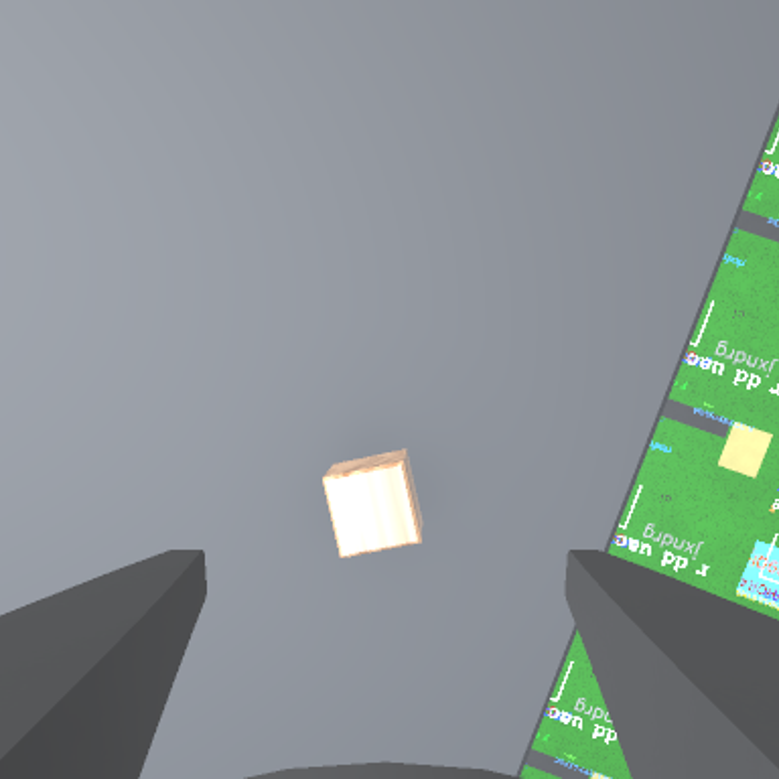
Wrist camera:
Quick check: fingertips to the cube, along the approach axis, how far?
5.1 centimeters
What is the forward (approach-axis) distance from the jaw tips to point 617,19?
9.1 centimeters
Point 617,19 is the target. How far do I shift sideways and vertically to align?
Right: 6.3 centimeters; up: 11.5 centimeters
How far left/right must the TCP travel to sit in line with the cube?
Left: 0.3 centimeters
